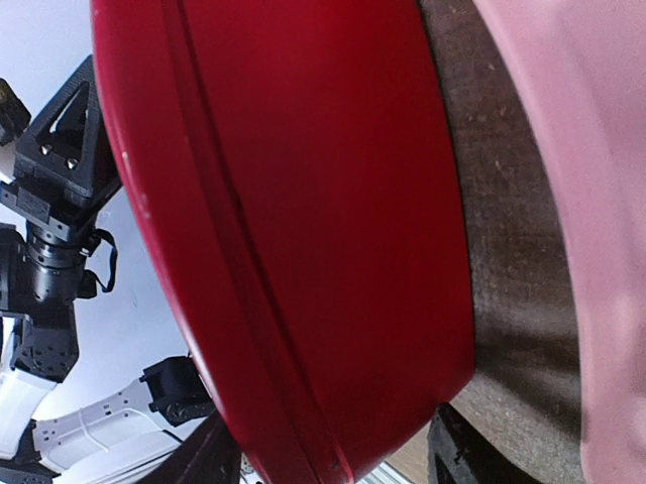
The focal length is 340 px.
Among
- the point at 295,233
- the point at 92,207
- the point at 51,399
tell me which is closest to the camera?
the point at 295,233

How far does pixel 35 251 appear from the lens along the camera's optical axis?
0.630 ft

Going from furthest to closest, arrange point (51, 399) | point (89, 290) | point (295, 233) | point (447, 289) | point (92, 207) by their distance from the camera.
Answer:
point (51, 399) > point (89, 290) > point (92, 207) > point (447, 289) > point (295, 233)

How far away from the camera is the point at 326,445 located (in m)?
0.070

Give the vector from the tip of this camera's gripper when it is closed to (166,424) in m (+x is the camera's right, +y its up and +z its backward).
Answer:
(-0.207, -0.180, -0.267)

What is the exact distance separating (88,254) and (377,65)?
0.267m

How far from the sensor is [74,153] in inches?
6.43

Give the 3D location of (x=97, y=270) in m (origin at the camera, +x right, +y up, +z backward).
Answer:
(-0.416, -0.056, -0.521)

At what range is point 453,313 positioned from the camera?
0.282 feet

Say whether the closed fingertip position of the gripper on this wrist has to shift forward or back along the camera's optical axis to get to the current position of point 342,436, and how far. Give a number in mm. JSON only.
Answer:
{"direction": "back", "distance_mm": 20}

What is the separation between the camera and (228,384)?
0.058m

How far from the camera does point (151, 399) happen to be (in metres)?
0.357

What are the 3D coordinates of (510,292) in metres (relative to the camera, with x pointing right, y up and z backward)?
(0.047, -0.014, -0.079)

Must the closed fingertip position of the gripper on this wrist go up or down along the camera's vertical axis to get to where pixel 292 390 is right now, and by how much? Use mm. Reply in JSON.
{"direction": "up", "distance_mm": 24}

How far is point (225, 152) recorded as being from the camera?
5.3cm

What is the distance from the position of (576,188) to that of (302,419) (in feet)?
0.237

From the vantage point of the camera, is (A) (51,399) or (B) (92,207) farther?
(A) (51,399)

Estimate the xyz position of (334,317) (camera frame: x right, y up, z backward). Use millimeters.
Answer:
(1, -15, -67)

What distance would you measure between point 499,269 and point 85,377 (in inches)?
28.77

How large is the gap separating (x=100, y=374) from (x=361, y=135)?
712 millimetres

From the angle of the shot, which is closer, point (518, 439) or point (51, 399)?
point (518, 439)

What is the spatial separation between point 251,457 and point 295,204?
5.5 cm

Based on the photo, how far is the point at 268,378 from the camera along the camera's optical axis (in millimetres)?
61

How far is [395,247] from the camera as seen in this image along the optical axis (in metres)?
0.073

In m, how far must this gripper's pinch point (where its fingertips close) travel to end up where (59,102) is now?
0.219

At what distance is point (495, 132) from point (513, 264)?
0.032 metres

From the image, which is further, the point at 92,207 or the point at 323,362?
the point at 92,207
